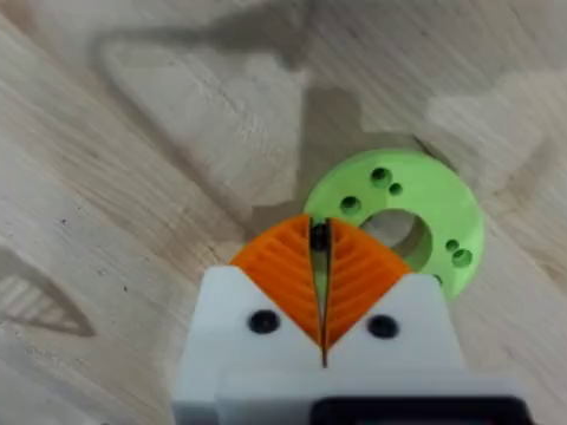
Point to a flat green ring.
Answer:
(432,224)

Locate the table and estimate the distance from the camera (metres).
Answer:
[72,177], 0.218 metres

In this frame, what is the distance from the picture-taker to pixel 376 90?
197 millimetres

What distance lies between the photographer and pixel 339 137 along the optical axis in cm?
20.5

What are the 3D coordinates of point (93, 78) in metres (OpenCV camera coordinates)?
(-0.086, -0.061, 0.201)

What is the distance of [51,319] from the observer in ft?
0.808

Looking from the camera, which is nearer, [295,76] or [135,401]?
[295,76]

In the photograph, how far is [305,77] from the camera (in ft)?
0.645

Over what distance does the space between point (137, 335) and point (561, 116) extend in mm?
248

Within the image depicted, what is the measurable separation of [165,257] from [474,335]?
0.579ft

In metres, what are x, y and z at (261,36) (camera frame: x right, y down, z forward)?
(-0.010, -0.078, 0.192)

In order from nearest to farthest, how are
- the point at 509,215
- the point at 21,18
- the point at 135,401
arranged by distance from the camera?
the point at 21,18
the point at 509,215
the point at 135,401

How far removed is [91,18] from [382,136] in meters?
0.140

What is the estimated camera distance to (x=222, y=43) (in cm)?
19.3

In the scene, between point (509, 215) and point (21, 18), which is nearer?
point (21, 18)

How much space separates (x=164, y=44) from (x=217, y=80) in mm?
27

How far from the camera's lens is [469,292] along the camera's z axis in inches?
9.10

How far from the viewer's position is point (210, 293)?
0.151 m

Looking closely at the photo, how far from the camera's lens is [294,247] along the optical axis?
6.89 inches
